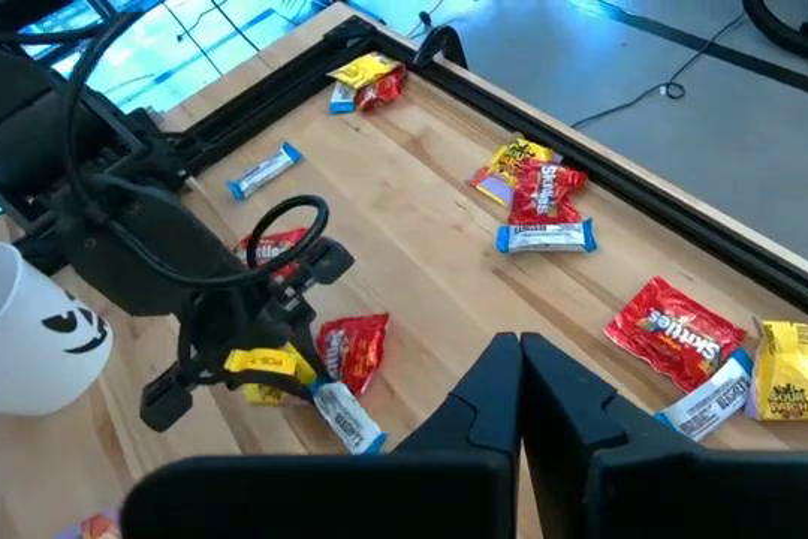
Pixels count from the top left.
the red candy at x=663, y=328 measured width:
8.1 cm
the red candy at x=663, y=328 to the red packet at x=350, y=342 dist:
26.7 cm
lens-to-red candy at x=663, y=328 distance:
38.3 cm
